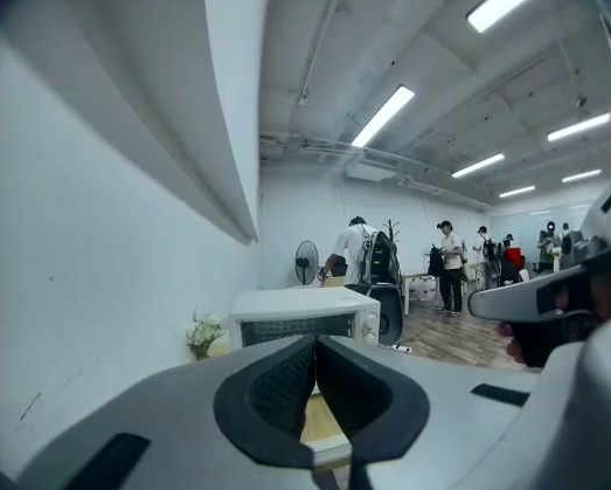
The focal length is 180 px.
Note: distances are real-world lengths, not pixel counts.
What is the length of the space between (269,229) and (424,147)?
364.3 centimetres

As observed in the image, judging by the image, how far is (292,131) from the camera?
8.641 feet

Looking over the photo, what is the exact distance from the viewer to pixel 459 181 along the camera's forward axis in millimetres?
3902

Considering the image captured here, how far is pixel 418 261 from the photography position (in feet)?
12.18

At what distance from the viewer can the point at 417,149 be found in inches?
120.87

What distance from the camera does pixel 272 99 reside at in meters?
1.92

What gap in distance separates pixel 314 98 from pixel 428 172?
3059 mm

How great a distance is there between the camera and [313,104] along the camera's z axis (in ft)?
6.73

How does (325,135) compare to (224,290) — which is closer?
(224,290)

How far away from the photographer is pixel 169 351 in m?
0.36

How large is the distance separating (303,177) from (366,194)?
1436 millimetres

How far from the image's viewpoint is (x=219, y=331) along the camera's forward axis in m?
0.54

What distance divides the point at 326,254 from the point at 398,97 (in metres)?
2.74

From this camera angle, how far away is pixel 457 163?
3.27 meters

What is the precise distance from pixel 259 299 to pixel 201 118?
20.75 inches

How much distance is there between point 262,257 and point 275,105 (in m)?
2.47

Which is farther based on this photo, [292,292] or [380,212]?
[380,212]

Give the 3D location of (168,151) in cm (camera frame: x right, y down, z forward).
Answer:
(-37.1, -25.6, 38.2)

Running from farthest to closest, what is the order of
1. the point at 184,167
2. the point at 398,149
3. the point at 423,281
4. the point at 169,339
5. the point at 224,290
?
the point at 423,281
the point at 398,149
the point at 224,290
the point at 184,167
the point at 169,339

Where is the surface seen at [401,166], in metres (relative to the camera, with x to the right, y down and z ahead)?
(2.053, -1.709, 3.358)

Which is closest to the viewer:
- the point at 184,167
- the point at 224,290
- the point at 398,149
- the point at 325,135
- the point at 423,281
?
the point at 184,167

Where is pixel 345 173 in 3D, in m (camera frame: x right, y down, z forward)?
(0.873, -1.589, 3.718)

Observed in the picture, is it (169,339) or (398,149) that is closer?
(169,339)
